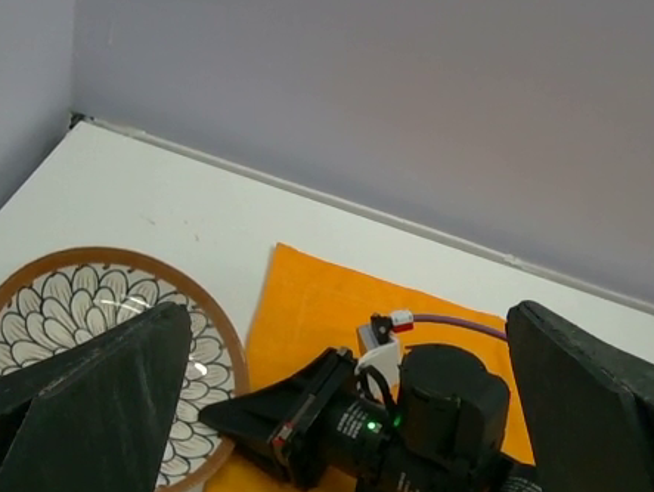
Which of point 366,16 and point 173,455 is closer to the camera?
point 173,455

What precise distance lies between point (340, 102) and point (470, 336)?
320mm

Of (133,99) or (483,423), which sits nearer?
(483,423)

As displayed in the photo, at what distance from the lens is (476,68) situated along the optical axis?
0.656 m

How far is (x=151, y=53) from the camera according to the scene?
2.282ft

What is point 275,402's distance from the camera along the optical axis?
1.503 feet

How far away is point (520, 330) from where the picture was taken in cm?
13.8

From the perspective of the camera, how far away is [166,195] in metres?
0.676

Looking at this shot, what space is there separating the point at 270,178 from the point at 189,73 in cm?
16.2

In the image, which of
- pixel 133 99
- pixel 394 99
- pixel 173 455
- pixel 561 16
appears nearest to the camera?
pixel 173 455

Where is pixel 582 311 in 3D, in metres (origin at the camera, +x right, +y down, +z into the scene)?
(0.353, 0.090, 0.772)

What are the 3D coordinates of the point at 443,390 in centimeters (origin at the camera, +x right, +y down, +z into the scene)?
(7.4, 9.1, 36.0)

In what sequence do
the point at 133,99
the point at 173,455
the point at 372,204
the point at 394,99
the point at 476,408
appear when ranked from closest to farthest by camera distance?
the point at 476,408 < the point at 173,455 < the point at 394,99 < the point at 133,99 < the point at 372,204

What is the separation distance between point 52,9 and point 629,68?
2.072 feet

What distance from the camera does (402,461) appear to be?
401mm

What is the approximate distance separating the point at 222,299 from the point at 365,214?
26.5cm

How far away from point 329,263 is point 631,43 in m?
0.418

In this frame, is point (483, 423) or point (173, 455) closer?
point (483, 423)

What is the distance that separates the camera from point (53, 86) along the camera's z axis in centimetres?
68.5

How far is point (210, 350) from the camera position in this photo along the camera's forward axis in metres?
0.511

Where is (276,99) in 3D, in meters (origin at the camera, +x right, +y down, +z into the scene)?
(-0.060, -0.179, 0.713)

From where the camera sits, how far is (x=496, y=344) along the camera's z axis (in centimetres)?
66.1

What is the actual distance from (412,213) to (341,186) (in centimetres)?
10.6
